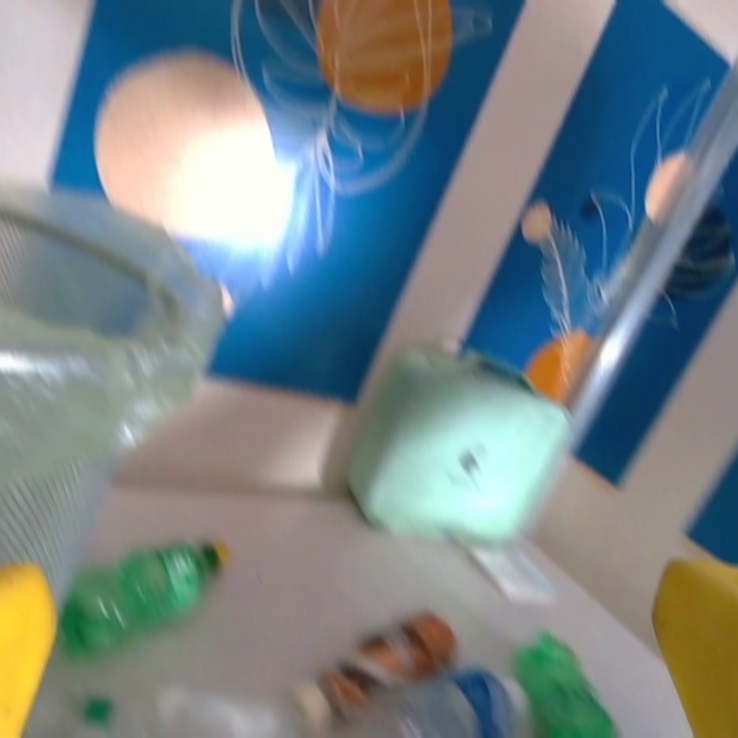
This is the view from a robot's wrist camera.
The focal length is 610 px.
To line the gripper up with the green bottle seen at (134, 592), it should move 6 inches left and 10 inches down.
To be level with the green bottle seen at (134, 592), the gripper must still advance 10 inches.
